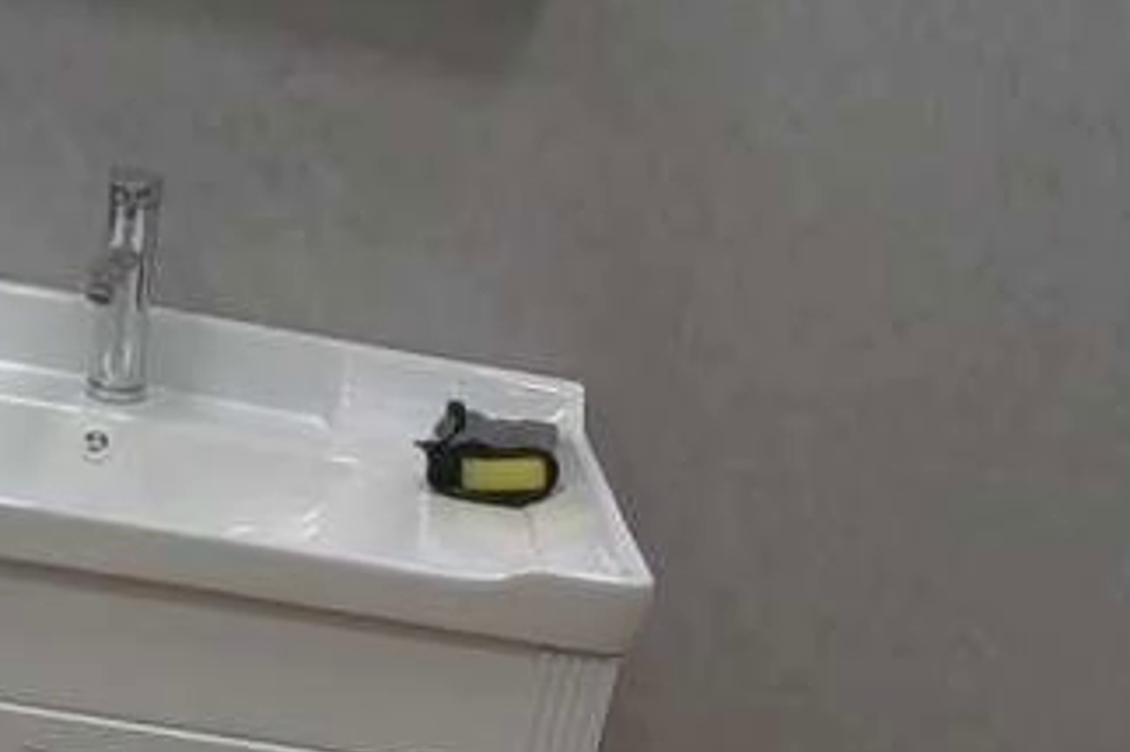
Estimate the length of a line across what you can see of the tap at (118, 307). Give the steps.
Real size ≈ 19.2 cm
Edges: (111, 401), (129, 174)
Apparent size = √((129 − 111)² + (401 − 174)²) = 228 px
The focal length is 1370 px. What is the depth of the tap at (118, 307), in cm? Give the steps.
Distance from the camera = focal length × real size / apparent size = 1370 × 19.2 / 228 = 115.4 cm
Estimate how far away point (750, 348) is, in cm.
126.8
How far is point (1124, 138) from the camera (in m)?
1.225
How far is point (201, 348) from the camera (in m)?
1.213
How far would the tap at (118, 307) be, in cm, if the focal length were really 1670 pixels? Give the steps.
Distance from the camera = focal length × real size / apparent size = 1670 × 19.2 / 228 = 140.6 cm
